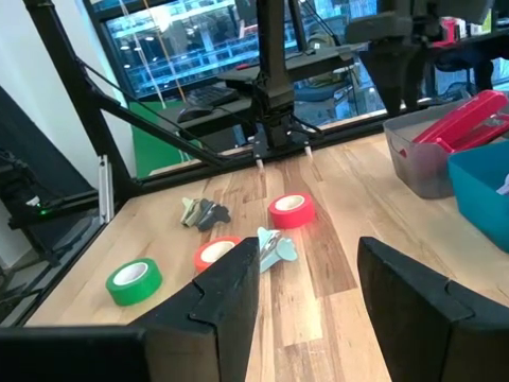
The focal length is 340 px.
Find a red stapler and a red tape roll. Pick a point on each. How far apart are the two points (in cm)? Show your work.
Red stapler: at (473, 125), depth ≈ 47.7 cm
Red tape roll: at (292, 207), depth ≈ 49.0 cm
Gap across the image ≈ 28.0 cm
Depth gap = 49.0 − 47.7 = 1.3 cm
Total distance = √(gap across the image² + depth gap²) = √(28.0² + 1.3²) = 28.0 cm
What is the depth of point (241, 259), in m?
0.087
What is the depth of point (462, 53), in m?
2.502
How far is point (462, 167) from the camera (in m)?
0.399
